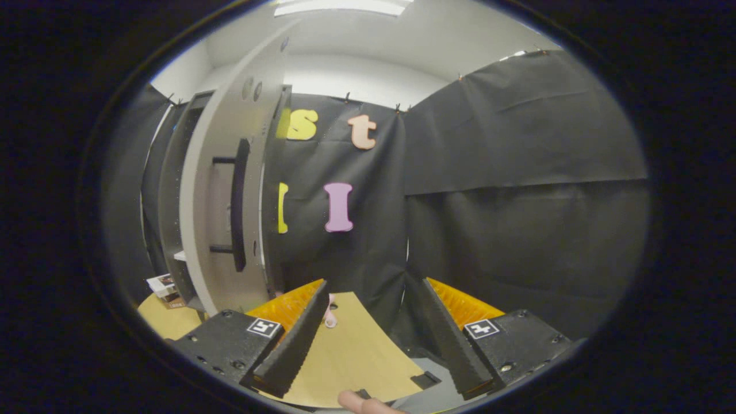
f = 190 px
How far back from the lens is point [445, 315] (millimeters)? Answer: 86mm.
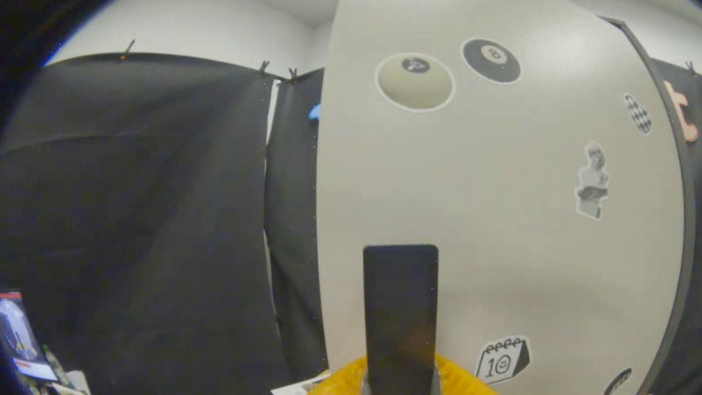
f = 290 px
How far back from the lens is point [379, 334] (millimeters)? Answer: 113mm.
